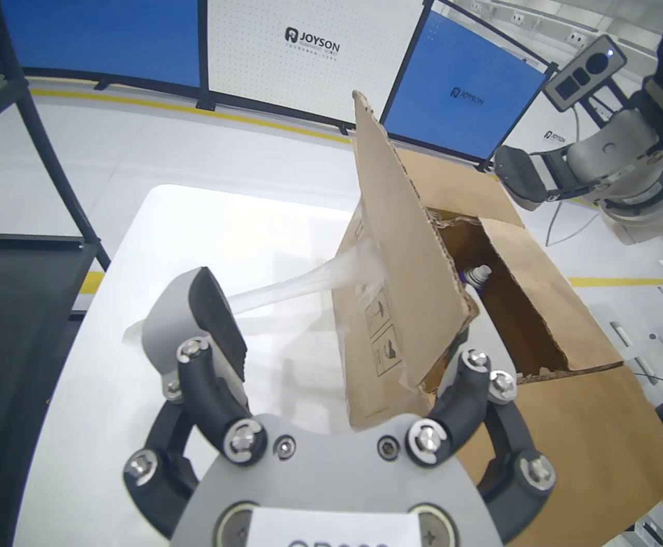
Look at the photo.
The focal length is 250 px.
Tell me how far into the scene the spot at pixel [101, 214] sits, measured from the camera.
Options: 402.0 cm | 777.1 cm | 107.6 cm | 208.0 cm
107.6 cm

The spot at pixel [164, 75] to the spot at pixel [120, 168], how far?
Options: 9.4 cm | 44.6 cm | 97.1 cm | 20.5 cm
97.1 cm

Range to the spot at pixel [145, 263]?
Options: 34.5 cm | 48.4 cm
34.5 cm

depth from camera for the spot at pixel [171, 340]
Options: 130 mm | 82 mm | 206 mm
82 mm

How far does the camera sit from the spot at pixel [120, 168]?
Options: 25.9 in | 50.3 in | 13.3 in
50.3 in

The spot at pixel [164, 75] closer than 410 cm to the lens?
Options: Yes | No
Yes

